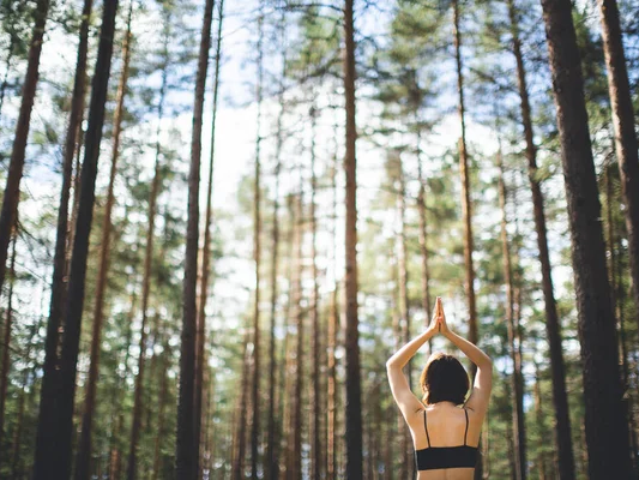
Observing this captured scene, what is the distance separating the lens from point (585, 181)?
582 cm

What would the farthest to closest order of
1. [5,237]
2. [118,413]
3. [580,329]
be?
[118,413], [5,237], [580,329]

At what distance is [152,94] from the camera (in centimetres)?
1675

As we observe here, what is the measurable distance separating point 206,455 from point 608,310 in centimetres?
3433

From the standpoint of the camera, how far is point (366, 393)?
101ft

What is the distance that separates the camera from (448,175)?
61.6 feet

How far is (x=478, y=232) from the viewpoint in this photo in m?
22.4

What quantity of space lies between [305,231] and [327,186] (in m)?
8.13

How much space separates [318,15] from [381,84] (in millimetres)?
2878

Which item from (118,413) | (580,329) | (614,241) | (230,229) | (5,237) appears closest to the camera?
(580,329)

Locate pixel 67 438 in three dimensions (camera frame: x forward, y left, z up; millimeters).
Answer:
(7607, 3754, -2959)

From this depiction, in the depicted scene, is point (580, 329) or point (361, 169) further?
point (361, 169)

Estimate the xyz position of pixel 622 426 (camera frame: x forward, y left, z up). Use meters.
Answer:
(5.12, -3.02, -1.86)

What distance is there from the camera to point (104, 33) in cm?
891

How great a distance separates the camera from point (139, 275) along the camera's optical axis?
22.8m

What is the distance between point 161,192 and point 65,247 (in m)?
11.3

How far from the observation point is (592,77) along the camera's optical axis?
1064 cm

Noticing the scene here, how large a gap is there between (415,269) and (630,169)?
54.3ft

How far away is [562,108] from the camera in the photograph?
617 cm

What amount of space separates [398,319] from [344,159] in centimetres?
1589

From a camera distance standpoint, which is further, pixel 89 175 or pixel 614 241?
pixel 614 241

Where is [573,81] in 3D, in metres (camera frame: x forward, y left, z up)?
(6.21, -3.08, 1.92)

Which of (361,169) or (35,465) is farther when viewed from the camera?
(361,169)
